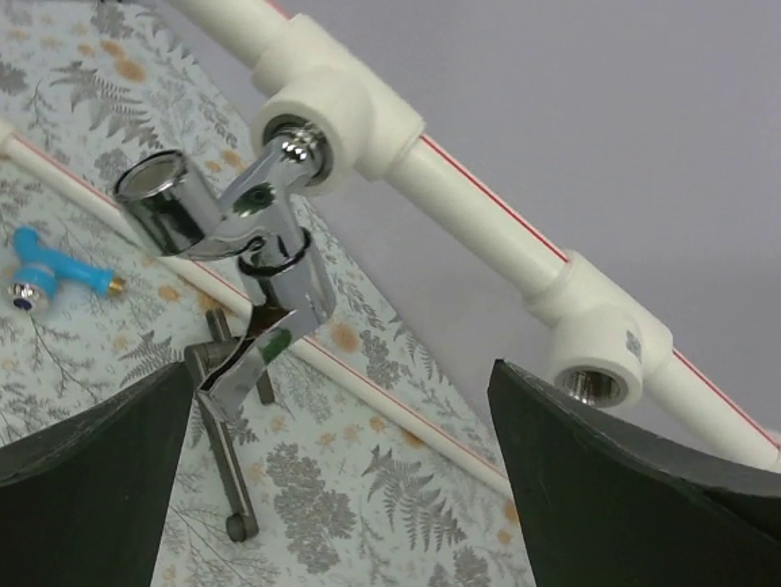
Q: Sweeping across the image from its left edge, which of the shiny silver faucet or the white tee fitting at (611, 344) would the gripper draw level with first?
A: the shiny silver faucet
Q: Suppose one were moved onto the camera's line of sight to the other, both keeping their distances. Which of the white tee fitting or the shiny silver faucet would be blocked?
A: the white tee fitting
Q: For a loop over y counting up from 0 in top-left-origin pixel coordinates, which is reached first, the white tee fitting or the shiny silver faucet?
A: the shiny silver faucet
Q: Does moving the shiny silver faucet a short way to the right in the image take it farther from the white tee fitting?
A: no
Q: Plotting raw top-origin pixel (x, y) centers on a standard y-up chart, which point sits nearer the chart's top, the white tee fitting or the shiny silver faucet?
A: the white tee fitting
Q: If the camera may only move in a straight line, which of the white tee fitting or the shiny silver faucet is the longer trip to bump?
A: the white tee fitting
